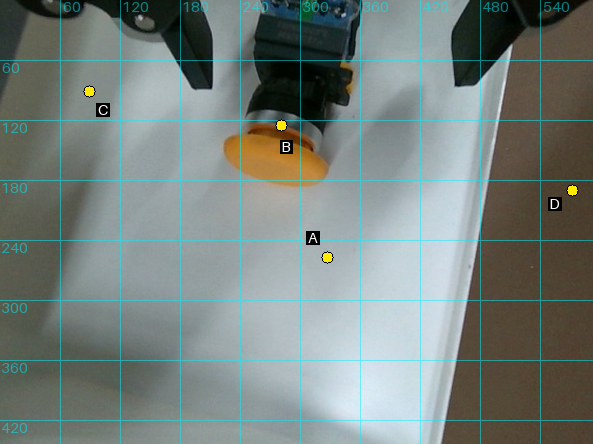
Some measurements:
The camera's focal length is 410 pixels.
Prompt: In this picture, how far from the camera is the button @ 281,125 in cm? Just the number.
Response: 15.0

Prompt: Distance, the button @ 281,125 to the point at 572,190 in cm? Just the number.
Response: 33.3

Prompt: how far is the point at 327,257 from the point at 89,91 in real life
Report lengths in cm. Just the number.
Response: 13.3

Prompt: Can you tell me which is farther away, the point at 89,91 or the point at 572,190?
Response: point at 572,190

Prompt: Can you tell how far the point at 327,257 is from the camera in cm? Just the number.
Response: 16.5

